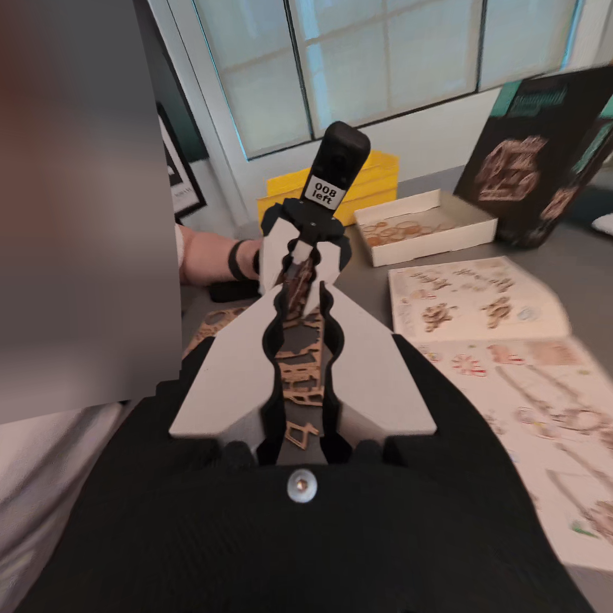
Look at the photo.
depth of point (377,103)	243.2 centimetres
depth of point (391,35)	217.5 centimetres
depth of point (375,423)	6.5 centimetres
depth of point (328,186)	27.2 centimetres
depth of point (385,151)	258.4 centimetres
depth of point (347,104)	243.6 centimetres
